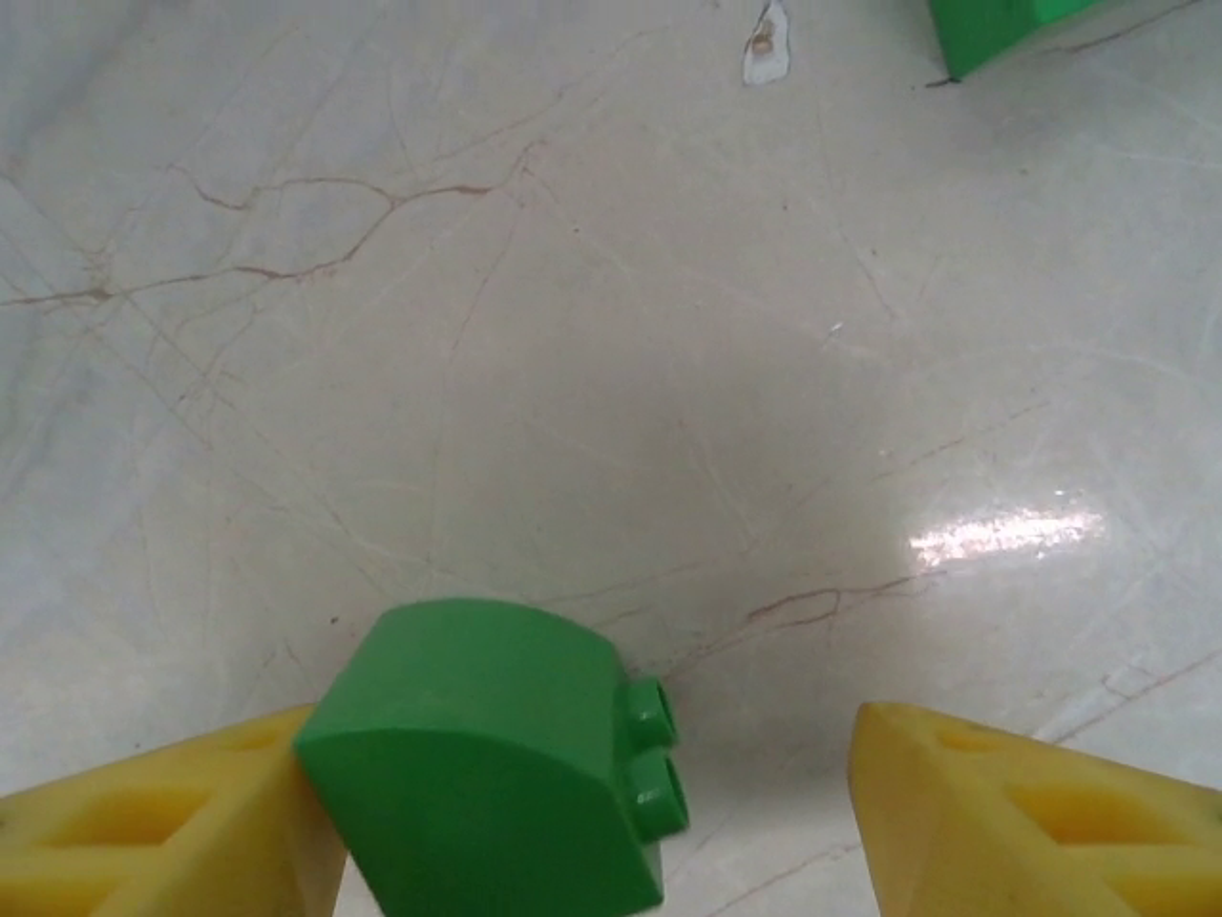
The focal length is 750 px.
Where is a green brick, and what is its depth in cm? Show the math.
Position in the image: (478, 763)
Opposite edges: (300, 757), (669, 757)
Apparent size = 669 - 300 = 369 px
Real size ~ 3.9 cm
Distance from the camera = focal length * real size / apparent size = 750 * 3.9 / 369 = 7.9 cm
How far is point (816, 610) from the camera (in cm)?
10.3
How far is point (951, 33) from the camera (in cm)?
8.4
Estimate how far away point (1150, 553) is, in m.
0.10
